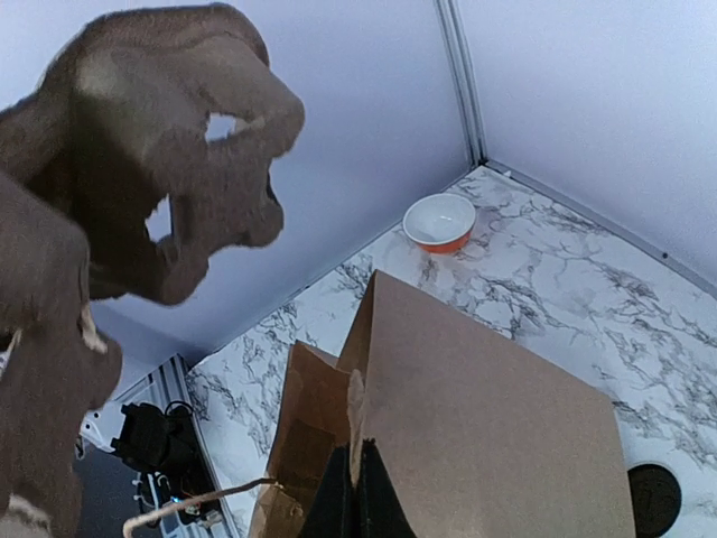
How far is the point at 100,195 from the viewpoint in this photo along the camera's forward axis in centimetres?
9.2

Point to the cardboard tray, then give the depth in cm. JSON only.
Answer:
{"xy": [134, 168], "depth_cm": 8.2}

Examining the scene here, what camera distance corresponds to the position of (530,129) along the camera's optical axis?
0.613m

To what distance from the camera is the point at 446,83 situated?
0.665 m

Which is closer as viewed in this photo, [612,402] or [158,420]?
[612,402]

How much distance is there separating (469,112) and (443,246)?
324mm

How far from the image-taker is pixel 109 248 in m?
0.102

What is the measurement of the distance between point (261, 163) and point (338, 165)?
549 mm

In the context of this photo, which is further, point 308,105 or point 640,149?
point 308,105

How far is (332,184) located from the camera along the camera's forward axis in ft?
2.167

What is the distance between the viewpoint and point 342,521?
61mm

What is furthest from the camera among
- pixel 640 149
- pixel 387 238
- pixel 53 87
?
pixel 387 238

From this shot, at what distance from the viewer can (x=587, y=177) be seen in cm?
55.7

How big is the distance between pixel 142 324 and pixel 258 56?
0.615 meters

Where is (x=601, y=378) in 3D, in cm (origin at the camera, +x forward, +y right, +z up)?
(39.4, 31.0, -13.9)

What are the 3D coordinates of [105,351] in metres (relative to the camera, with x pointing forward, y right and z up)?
(0.079, -0.058, -0.021)

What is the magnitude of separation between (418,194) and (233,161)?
2.279 feet

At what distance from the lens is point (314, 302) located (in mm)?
647
